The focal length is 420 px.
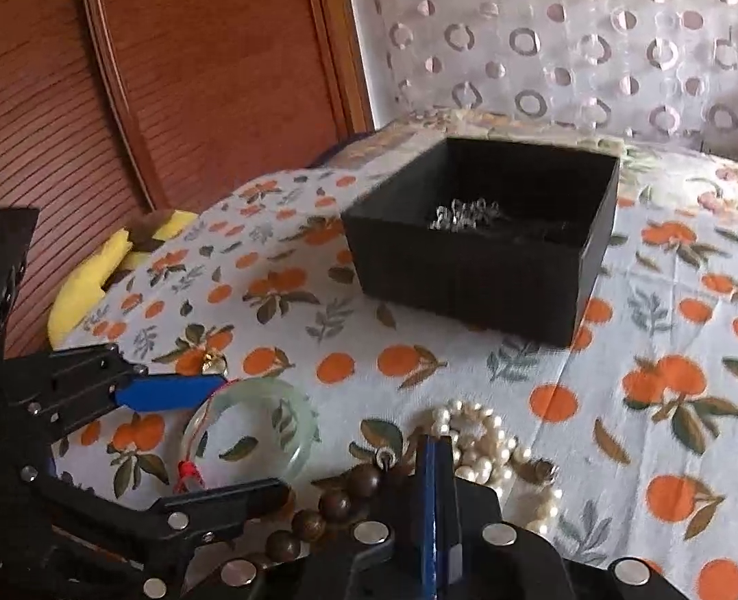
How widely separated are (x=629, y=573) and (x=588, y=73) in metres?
2.067

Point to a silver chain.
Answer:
(466, 215)

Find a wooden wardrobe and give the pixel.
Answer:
(94, 53)

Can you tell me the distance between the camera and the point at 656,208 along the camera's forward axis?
26.5 cm

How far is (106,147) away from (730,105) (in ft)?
7.260

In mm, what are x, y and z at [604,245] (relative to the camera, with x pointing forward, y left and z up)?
(217, -135, 35)

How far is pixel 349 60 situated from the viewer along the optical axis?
2.038m

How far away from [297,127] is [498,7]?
48.04 inches

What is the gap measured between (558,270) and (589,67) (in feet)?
6.347

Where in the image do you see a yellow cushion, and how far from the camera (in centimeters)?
[94,272], 52.0 centimeters

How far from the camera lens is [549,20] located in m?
1.476

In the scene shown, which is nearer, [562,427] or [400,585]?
[400,585]

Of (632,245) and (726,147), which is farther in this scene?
(726,147)

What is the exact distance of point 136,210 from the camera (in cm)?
84.5

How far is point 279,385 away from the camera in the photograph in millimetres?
207

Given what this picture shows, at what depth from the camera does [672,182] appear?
81.4 centimetres

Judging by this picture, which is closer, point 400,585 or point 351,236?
point 400,585

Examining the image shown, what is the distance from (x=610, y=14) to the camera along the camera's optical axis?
130.0cm

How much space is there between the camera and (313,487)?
0.538 feet

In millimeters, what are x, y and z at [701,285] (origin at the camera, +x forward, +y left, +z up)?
(195, -196, 14)
